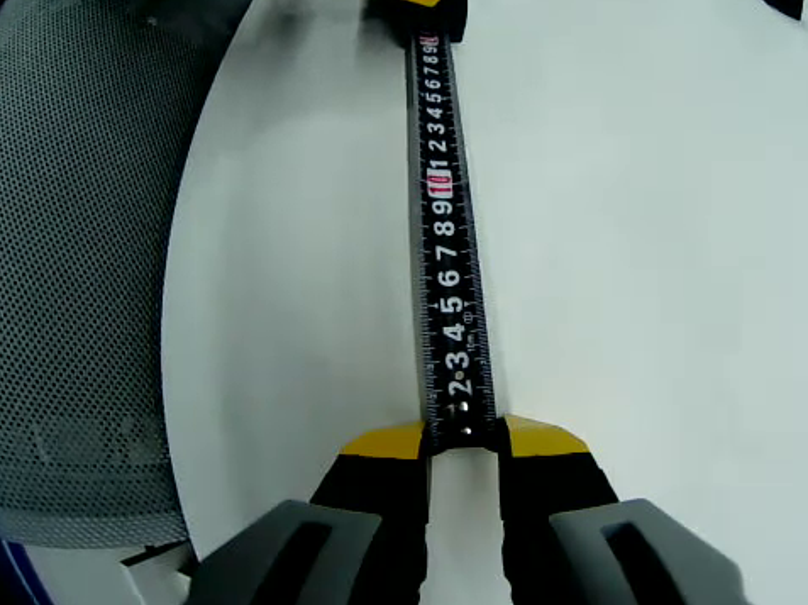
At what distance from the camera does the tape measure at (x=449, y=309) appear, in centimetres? 12.8
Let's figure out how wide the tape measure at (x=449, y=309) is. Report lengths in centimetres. 2.2
